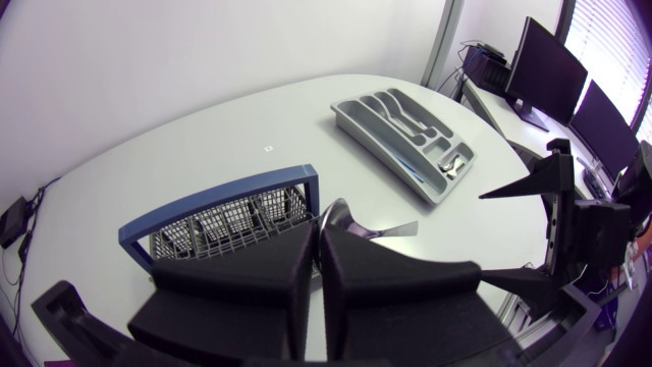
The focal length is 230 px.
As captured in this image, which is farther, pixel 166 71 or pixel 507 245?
pixel 166 71

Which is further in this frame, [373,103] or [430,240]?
[373,103]

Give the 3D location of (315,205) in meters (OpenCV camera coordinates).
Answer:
(-0.001, 0.044, 0.259)

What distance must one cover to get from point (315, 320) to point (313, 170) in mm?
240

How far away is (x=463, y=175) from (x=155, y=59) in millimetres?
853

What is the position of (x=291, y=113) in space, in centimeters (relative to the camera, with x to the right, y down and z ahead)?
(-7.0, -15.0, 64.3)

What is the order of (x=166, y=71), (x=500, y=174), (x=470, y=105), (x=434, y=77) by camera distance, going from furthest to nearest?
1. (x=470, y=105)
2. (x=434, y=77)
3. (x=500, y=174)
4. (x=166, y=71)

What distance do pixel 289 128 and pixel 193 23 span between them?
39.8 centimetres

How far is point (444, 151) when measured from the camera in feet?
1.88

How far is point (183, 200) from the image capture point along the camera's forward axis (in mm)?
175

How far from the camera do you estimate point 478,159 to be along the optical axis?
1.945 ft

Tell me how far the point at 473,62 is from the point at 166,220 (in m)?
1.53

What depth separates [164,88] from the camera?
20.52 inches

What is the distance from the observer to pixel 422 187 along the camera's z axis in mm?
446

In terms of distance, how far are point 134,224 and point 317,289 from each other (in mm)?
277

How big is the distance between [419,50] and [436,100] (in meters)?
0.47

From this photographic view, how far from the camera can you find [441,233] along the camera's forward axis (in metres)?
0.41

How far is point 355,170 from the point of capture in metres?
0.51

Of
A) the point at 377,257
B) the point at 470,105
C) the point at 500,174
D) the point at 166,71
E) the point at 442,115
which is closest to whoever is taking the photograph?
the point at 377,257

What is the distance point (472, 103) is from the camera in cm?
109.3

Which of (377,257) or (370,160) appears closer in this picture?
(377,257)

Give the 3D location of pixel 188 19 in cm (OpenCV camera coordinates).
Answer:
(-32.8, -37.8, 44.0)

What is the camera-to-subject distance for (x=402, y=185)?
1.624 ft
